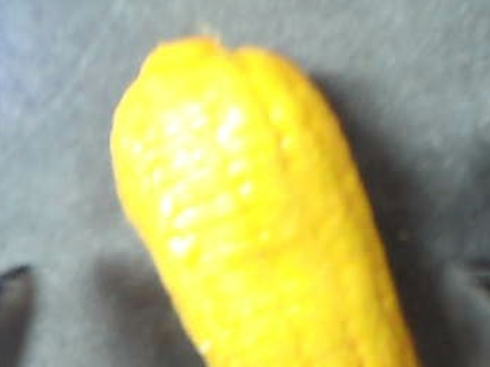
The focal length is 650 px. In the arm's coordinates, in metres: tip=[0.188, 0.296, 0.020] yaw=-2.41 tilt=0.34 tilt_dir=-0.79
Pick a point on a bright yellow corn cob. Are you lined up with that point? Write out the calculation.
Bright yellow corn cob: pixel (240, 189)
Spot straight below the gripper: (256, 282)
Error right in the image: about -0.003 m
Error up in the image: about 0.021 m
Image right, in the arm's axes = (cos(yaw), sin(yaw)) = (cos(-2.41), sin(-2.41)) = (-0.744, -0.668)
Image up, in the arm's axes = (-sin(yaw), cos(yaw)) = (0.668, -0.744)
Move = error right * image right + error up * image up = -0.003 * (-0.744, -0.668) + 0.021 * (0.668, -0.744) = (0.016, -0.014) m
New position = tip + move = (0.188, 0.296) + (0.016, -0.014) = (0.204, 0.282) m
Distance to move = sqrt(0.016^2 + (-0.014)^2) = 0.021 m
Lined up (within 0.02 m)? 0.021 >= 0.02, so no
